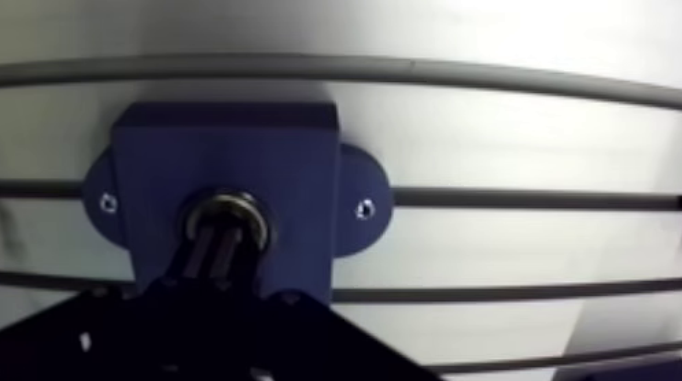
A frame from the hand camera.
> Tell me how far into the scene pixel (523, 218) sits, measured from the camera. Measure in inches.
8.3 inches.
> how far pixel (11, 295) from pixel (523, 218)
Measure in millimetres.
242 millimetres.
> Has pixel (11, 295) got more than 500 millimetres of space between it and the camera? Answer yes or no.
No.
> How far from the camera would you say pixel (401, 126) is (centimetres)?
19.0 centimetres.
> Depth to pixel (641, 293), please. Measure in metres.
0.240 metres.
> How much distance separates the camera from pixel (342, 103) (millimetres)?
185 millimetres.
